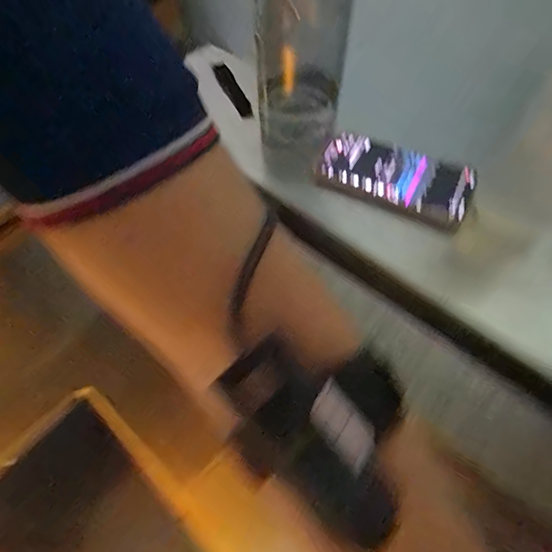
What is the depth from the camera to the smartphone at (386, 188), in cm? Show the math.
Opposite edges: (321, 153), (472, 203)
True size parallel to the image plane ≈ 16.6 cm
Apparent size = sqrt((472 - 321)^2 + (203 - 153)^2) = 159 px
Focal length ≈ 370 px
Distance = focal length * true size / apparent size = 370 * 16.6 / 159 = 38.6 cm
